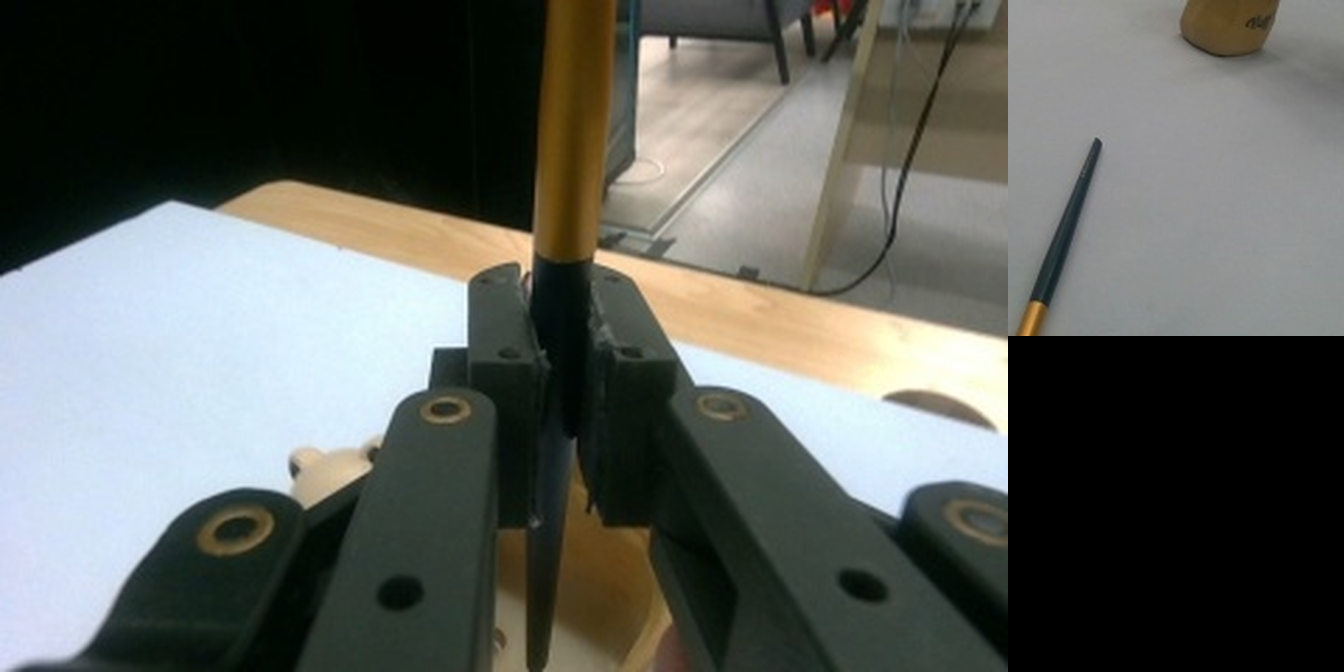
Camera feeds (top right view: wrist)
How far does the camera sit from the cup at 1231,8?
347 mm

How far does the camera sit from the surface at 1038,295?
149 mm

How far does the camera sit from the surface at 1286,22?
489 mm

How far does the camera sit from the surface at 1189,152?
251 mm

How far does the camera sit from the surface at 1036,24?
345 mm

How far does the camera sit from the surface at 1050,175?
207 mm

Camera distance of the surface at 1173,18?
427 mm

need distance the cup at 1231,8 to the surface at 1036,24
163 mm

